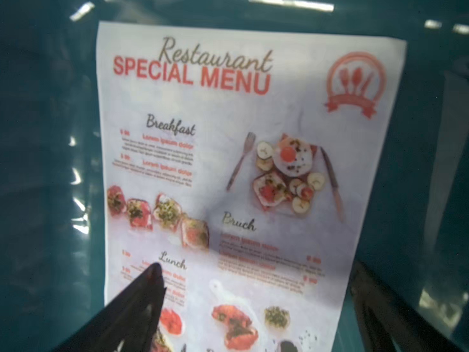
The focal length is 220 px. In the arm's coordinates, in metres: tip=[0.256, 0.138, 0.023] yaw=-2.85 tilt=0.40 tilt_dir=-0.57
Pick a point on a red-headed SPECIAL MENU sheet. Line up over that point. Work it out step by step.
Red-headed SPECIAL MENU sheet: at (244, 121)
Where the gripper would land: (263, 261)
Error right in the image: about -0.008 m
Error up in the image: about 0.063 m
Image right, in the arm's axes = (cos(yaw), sin(yaw)) = (cos(-2.85), sin(-2.85)) = (-0.958, -0.287)
Image up, in the arm's axes = (-sin(yaw), cos(yaw)) = (0.287, -0.958)
Move = error right * image right + error up * image up = -0.008 * (-0.958, -0.287) + 0.063 * (0.287, -0.958) = (0.026, -0.058) m
Target = tip + move = (0.256, 0.138) + (0.026, -0.058) = (0.282, 0.080) m
Distance to move = sqrt(0.026^2 + (-0.058)^2) = 0.064 m
Lined up to begin with (within 0.02 m)? 0.064 >= 0.02, so no
